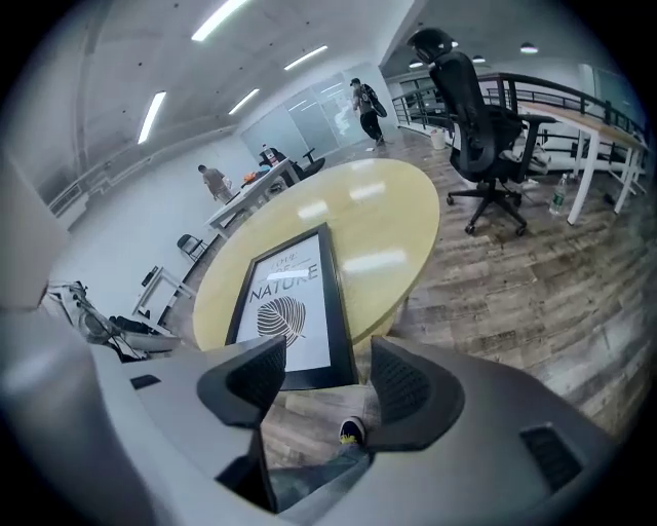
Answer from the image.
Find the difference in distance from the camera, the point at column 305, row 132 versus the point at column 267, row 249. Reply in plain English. by 417.6 cm
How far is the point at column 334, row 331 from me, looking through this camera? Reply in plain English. Close to 12.4 cm.
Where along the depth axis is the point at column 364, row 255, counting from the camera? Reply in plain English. Roughly 17.9 cm.
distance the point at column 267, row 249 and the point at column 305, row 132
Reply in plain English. About 615.4 cm.
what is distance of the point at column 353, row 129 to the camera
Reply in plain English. Roughly 422.0 cm.
